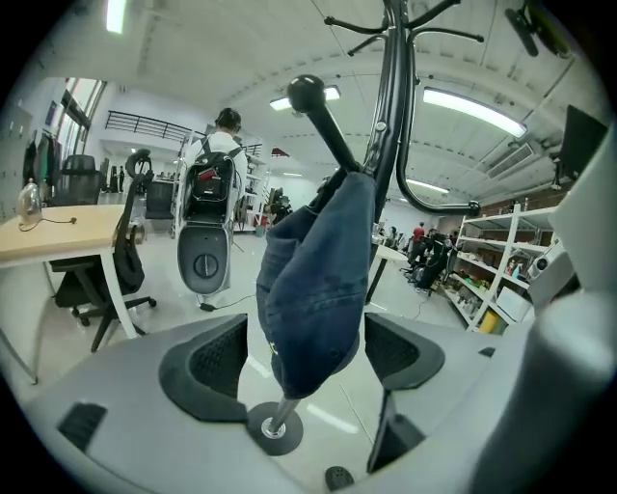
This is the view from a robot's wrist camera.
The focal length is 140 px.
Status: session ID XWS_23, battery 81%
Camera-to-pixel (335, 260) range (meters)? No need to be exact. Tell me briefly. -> 0.1 m.
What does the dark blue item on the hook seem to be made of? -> Fabric
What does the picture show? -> A fisheye view from a gripper shows a dark blue cloth item, apparently a cap, hanging on a black coat stand in a bright workspace with desks, chairs, shelves and people in the background.
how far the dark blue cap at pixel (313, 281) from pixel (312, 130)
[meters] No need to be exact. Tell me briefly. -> Around 3.9 m, point to point.
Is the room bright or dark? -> Bright
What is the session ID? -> XWS_23
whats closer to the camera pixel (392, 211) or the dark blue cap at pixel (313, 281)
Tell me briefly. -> Should be the dark blue cap at pixel (313, 281).
